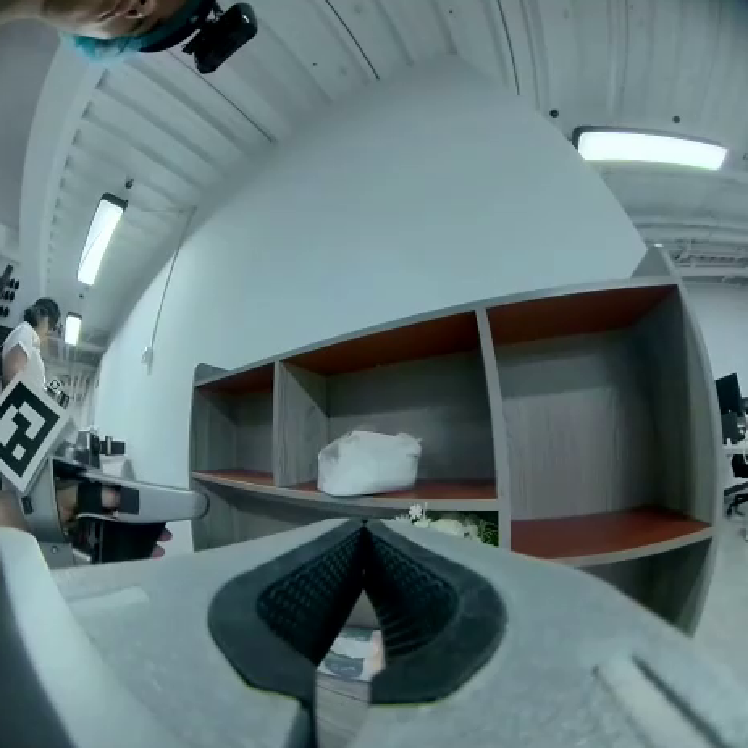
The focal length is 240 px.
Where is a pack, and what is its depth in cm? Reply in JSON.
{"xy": [367, 462], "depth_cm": 29.0}
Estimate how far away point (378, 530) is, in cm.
9.6
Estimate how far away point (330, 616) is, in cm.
7.7
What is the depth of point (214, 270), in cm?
81.6
